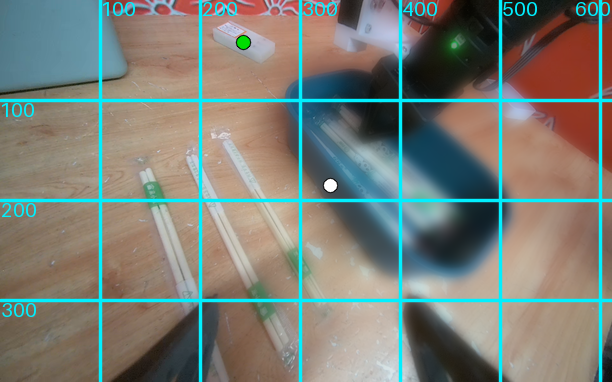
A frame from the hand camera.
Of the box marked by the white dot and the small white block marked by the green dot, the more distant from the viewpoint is the small white block.
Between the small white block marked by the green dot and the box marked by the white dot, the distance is 30.0 cm.
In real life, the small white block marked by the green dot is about 10.2 cm long.
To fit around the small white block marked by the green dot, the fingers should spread 4.8 cm.
